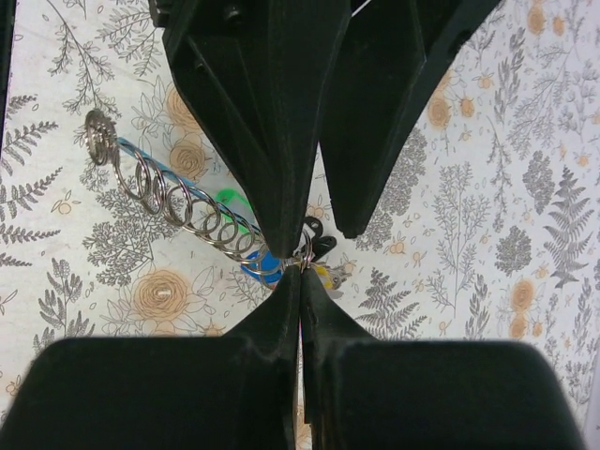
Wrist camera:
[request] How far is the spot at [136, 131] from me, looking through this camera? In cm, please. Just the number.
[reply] 26.1
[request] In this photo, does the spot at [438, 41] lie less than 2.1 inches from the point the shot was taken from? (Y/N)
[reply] N
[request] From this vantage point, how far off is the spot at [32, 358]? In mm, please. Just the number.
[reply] 249
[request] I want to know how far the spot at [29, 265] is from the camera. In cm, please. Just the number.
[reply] 24.3
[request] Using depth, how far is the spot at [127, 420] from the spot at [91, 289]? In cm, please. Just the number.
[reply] 26.9
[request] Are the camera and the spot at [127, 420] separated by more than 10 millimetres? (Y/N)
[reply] Y
